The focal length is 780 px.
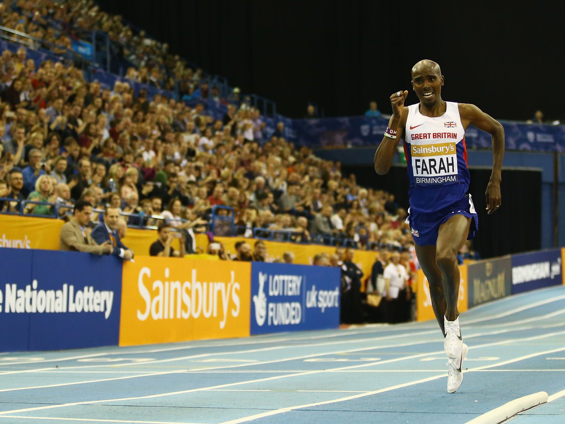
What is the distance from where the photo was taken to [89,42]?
22.2 metres

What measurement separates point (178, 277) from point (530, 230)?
26.4 m

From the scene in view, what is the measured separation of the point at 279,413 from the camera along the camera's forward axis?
4.59 m

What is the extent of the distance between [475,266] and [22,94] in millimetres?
15012

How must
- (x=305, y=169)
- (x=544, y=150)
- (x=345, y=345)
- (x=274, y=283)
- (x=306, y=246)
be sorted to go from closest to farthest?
1. (x=345, y=345)
2. (x=274, y=283)
3. (x=306, y=246)
4. (x=305, y=169)
5. (x=544, y=150)

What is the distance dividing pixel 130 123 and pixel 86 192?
4.82 m

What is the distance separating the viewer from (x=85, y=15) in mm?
22938

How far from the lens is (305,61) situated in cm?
3531

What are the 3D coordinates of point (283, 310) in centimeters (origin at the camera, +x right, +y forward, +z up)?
(2, 1530, -194)

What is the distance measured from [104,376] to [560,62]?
31775 millimetres

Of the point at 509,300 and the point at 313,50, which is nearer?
the point at 509,300

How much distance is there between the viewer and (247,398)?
212 inches

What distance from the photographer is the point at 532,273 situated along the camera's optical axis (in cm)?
2866

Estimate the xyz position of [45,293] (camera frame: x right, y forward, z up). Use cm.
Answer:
(-310, 1013, -106)

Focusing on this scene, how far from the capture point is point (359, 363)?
27.6 feet

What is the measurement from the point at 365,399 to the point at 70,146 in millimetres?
9324

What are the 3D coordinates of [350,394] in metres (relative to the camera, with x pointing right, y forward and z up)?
(0.49, 5.57, -1.31)

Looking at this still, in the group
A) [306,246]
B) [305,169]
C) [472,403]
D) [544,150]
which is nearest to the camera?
[472,403]

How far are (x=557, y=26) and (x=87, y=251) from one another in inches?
1141

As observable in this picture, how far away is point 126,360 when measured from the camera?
9125 mm

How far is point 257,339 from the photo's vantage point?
13445 mm

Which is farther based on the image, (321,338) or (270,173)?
(270,173)

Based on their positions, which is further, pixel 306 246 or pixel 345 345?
pixel 306 246
